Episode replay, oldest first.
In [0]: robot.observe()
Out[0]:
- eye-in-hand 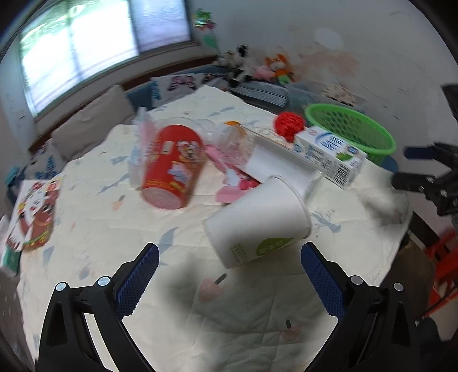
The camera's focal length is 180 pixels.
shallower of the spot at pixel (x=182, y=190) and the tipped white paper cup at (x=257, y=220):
the tipped white paper cup at (x=257, y=220)
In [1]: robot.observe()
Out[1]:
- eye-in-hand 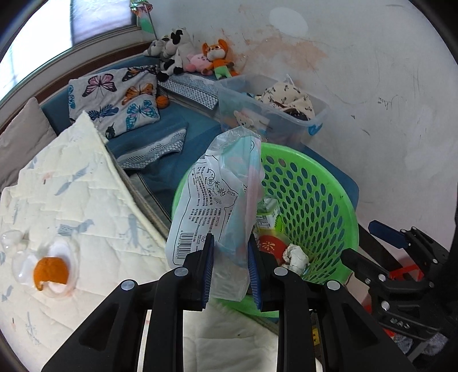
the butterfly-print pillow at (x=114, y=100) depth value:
29.2 inches
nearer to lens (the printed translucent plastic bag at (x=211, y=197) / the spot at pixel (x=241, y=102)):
the printed translucent plastic bag at (x=211, y=197)
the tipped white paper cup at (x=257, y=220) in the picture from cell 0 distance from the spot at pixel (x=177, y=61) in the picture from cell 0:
82.8 inches
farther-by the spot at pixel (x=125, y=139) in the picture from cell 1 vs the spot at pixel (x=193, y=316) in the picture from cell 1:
24.3 inches
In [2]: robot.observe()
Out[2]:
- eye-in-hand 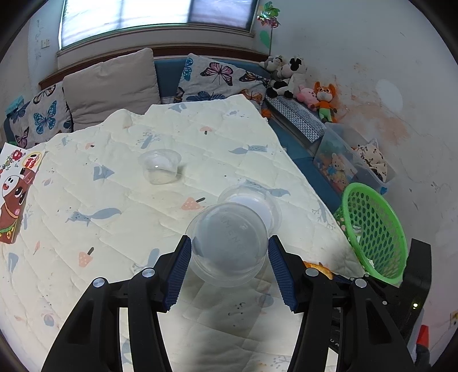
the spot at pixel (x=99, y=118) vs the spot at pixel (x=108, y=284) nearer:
the spot at pixel (x=108, y=284)
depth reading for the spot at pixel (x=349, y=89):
29.3 inches
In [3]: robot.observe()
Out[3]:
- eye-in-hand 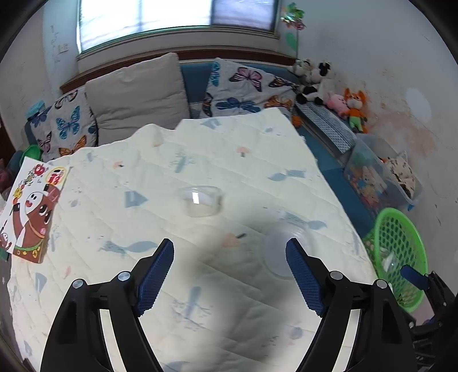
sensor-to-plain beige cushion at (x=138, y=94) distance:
29.8 inches
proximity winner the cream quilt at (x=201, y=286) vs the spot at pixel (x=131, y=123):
the cream quilt at (x=201, y=286)
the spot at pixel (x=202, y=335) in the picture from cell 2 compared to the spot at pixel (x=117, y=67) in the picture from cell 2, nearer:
the spot at pixel (x=202, y=335) in the picture from cell 2
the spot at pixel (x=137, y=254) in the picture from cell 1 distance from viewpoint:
6.9 inches
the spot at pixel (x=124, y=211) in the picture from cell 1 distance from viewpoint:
8.1 inches
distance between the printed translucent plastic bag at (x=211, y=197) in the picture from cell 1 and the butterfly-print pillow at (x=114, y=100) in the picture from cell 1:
40.8 inches
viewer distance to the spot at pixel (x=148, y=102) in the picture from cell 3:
31.6 inches
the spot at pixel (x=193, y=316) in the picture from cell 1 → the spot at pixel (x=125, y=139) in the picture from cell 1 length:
35.0 inches
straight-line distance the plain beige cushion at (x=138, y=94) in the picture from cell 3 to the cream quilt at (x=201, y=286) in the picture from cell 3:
38.5 inches
